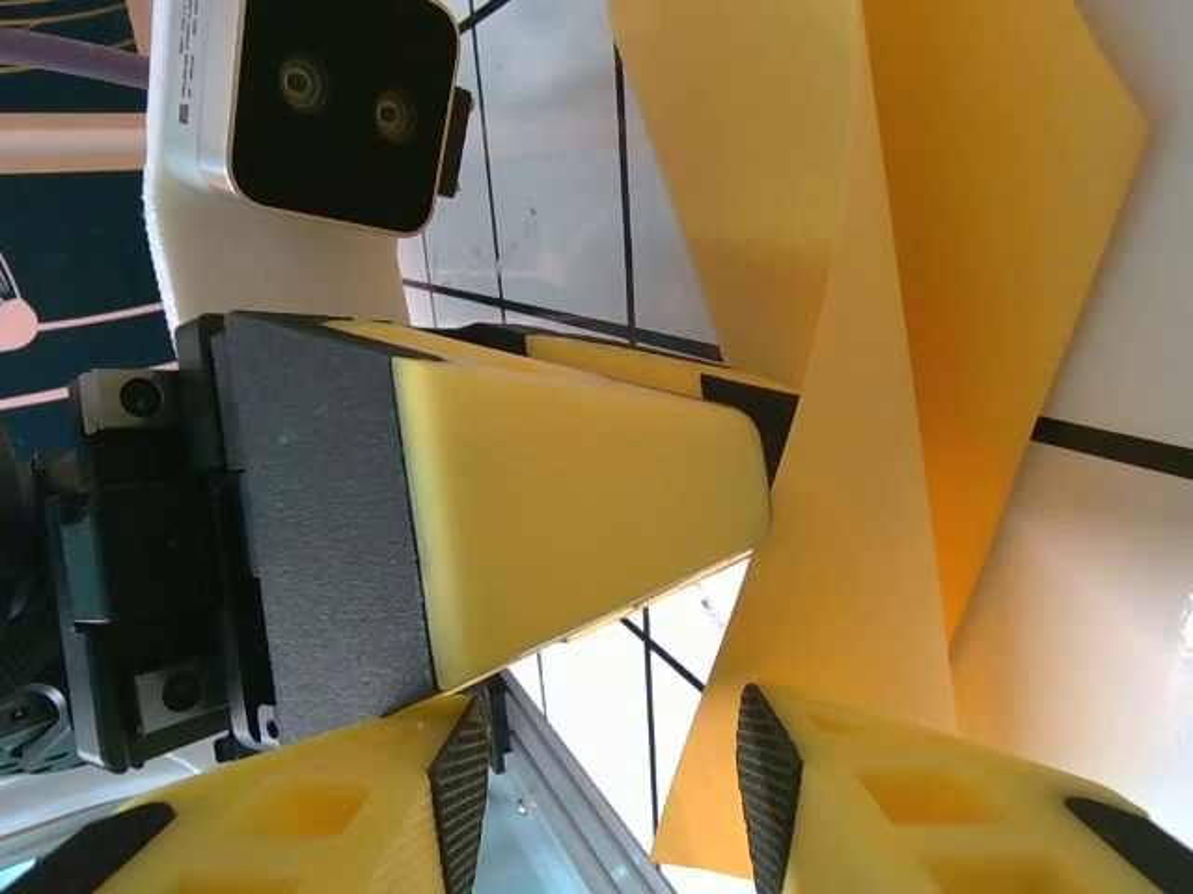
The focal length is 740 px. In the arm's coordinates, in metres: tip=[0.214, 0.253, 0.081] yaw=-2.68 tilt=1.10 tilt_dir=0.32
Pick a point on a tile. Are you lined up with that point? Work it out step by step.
Tile: at (545, 47)
Where the gripper would land if it went straight down: (969, 593)
Gap right in the image ≈ -0.156 m
Gap up in the image ≈ 0.107 m
Image right, in the arm's axes = (cos(yaw), sin(yaw)) = (cos(-2.68), sin(-2.68)) = (-0.895, -0.445)
Image up, in the arm's axes = (-sin(yaw), cos(yaw)) = (0.445, -0.895)
Move = gap right · image right + gap up · image up = -0.156 · (-0.895, -0.445) + 0.107 · (0.445, -0.895) = (0.187, -0.026) m
Target = tip + move = (0.214, 0.253) + (0.187, -0.026) = (0.401, 0.227) m
Distance to move = √(0.187² + (-0.026)²) = 0.189 m
Lined up (within 0.02 m)? 0.189 ≥ 0.02, so no
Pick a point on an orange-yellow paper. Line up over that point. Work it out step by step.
Orange-yellow paper: at (942, 228)
Where the gripper would land if it went straight down: (969, 593)
Gap right in the image ≈ -0.013 m
Gap up in the image ≈ 0.058 m
Image right, in the arm's axes = (cos(yaw), sin(yaw)) = (cos(-2.68), sin(-2.68)) = (-0.895, -0.445)
Image up, in the arm's axes = (-sin(yaw), cos(yaw)) = (0.445, -0.895)
Move = gap right · image right + gap up · image up = -0.013 · (-0.895, -0.445) + 0.058 · (0.445, -0.895) = (0.037, -0.046) m
Target = tip + move = (0.214, 0.253) + (0.037, -0.046) = (0.251, 0.207) m
Distance to move = √(0.037² + (-0.046)²) = 0.059 m
Lined up before the move (within 0.02 m)? 0.059 ≥ 0.02, so no
